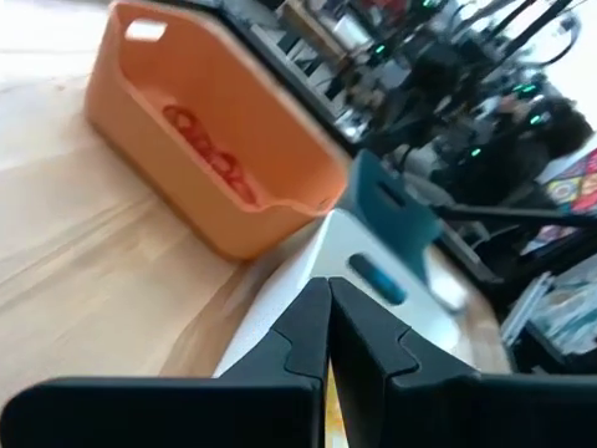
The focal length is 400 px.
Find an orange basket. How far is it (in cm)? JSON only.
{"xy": [190, 110], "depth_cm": 39.7}
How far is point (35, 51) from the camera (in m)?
0.30
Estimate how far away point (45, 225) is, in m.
0.22
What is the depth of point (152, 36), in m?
0.33
